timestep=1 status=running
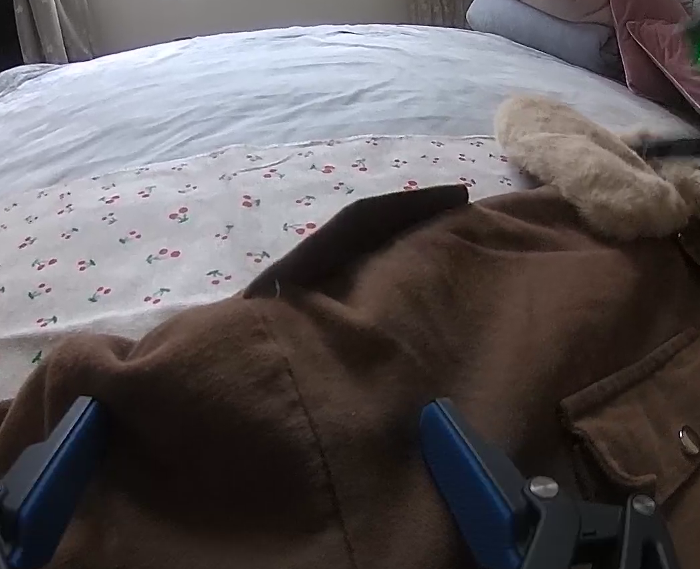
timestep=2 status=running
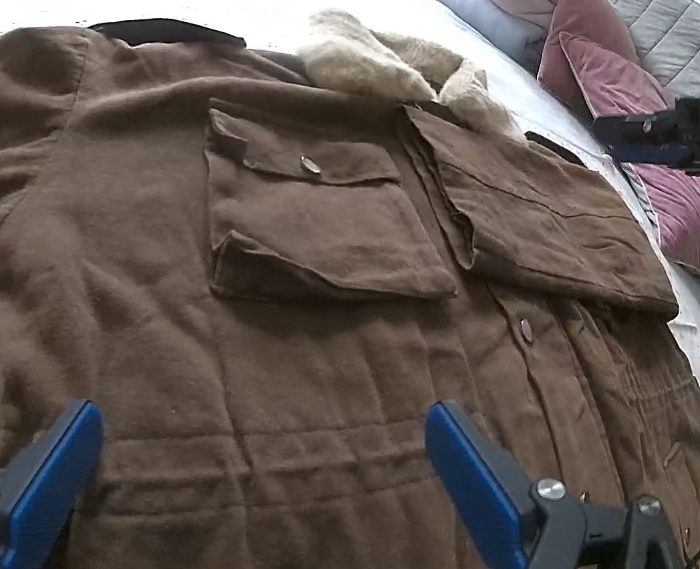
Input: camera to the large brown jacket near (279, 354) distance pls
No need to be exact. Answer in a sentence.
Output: The distance between the lens and the large brown jacket near (279, 354) is 15 centimetres.
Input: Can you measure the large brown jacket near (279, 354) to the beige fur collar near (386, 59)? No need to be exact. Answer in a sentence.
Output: From the large brown jacket near (279, 354) to the beige fur collar near (386, 59) it is 27 centimetres.
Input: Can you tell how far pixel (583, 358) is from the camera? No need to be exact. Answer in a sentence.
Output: Pixel (583, 358) appears at a camera distance of 24 centimetres.
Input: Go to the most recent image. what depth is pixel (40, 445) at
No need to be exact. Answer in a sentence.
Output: Pixel (40, 445) is at a depth of 7 centimetres.
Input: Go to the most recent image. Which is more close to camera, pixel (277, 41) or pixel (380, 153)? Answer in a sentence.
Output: From the camera's viewpoint, the closer of pixel (277, 41) and pixel (380, 153) is pixel (380, 153).
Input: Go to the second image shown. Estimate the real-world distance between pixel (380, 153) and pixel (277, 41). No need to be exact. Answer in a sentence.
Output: A string stretched from pixel (380, 153) to pixel (277, 41) would measure 22 centimetres.
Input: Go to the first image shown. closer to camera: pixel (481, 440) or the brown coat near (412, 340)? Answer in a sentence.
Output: For pixel (481, 440) versus the brown coat near (412, 340), closer to the camera is pixel (481, 440).
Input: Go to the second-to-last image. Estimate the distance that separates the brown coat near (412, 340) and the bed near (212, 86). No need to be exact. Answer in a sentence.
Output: Taking depth into account, the brown coat near (412, 340) and the bed near (212, 86) are 44 centimetres apart.
